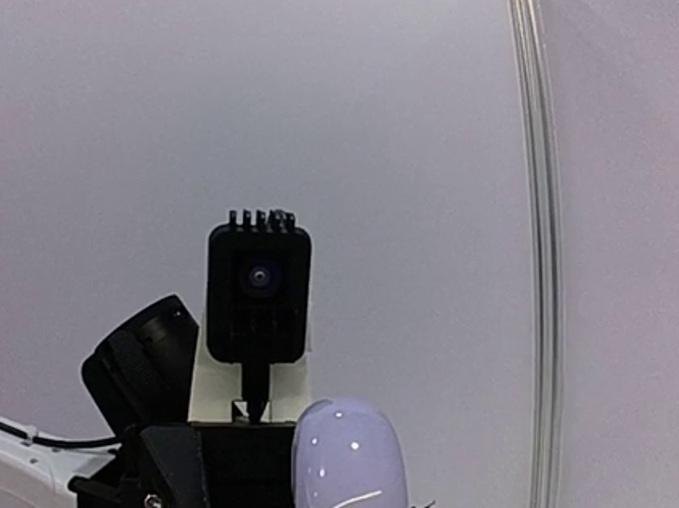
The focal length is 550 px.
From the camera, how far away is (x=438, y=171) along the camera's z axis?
0.708 meters

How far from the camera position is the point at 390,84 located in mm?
686

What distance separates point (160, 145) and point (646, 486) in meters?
0.723

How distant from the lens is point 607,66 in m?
0.597

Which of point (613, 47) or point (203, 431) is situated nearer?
point (203, 431)

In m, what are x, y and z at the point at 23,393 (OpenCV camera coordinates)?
(-0.381, 0.167, 0.572)

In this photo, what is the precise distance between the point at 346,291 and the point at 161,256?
9.01 inches

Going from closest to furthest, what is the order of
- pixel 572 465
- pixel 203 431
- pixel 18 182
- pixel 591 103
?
pixel 203 431, pixel 18 182, pixel 591 103, pixel 572 465

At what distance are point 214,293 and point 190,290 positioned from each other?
1.508ft

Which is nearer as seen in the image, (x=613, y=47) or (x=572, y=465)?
(x=613, y=47)

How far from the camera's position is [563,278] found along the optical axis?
2.397ft

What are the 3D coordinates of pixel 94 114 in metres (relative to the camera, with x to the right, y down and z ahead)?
(-0.288, -0.163, 0.587)

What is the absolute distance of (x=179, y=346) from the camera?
10.51 inches

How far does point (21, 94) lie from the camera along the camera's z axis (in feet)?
1.838

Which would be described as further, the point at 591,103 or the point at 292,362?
the point at 591,103

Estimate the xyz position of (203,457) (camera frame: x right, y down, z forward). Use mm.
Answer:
(-43, 64, 163)

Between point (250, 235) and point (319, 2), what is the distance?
56.9 cm

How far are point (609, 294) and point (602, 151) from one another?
0.181m

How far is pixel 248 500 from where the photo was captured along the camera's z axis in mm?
182

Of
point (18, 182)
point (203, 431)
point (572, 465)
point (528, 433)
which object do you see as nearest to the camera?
point (203, 431)

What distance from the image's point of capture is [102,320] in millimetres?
599

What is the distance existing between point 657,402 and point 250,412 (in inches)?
21.70

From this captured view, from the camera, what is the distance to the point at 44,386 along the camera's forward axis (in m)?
0.580
